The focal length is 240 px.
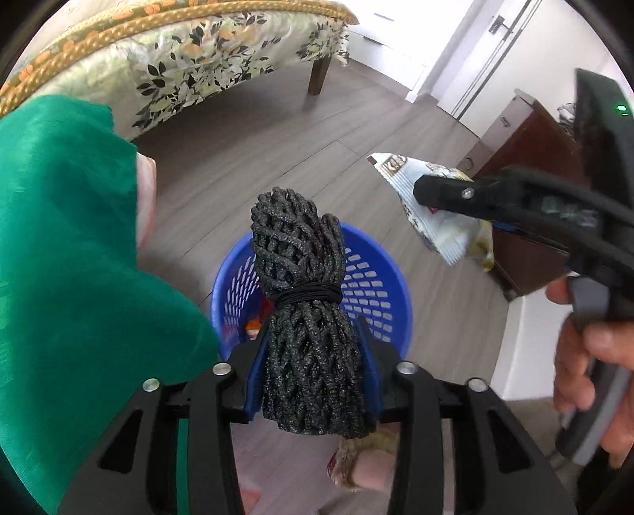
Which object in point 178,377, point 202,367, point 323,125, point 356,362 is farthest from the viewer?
point 323,125

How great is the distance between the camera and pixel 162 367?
12.1cm

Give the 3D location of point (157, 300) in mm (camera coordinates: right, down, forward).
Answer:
(-103, 23, 131)

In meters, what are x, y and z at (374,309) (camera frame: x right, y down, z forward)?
(0.095, 0.074, 0.388)

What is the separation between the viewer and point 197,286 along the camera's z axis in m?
0.51

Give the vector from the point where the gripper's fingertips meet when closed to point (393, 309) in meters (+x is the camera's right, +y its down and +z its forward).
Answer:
(0.112, 0.031, 0.209)

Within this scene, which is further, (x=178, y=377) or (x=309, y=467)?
(x=309, y=467)

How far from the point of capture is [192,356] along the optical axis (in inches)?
6.42

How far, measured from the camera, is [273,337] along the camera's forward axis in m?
0.09

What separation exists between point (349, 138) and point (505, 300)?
89.1 centimetres

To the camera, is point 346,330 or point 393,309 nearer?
point 346,330

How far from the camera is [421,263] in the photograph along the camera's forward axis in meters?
0.69

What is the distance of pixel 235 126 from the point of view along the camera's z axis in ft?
2.44

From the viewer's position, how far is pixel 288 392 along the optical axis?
0.07m

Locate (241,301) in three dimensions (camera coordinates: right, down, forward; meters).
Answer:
(-0.124, 0.059, 0.380)

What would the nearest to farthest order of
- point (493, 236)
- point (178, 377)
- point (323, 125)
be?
point (178, 377) < point (493, 236) < point (323, 125)

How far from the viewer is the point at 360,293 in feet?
1.36

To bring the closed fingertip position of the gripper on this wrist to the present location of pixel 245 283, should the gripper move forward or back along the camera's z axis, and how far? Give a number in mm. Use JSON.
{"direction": "forward", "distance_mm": 236}

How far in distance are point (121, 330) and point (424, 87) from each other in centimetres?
185.8

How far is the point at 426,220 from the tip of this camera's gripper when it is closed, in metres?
0.09

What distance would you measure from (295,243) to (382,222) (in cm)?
66.0

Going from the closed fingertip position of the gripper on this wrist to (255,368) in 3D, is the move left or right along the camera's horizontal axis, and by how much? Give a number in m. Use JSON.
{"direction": "left", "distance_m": 0.021}

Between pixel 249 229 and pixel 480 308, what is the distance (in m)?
0.78

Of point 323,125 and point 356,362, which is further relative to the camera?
point 323,125

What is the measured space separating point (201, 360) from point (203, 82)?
630 mm

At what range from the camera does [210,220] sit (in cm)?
58.0

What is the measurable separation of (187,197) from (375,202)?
568 mm
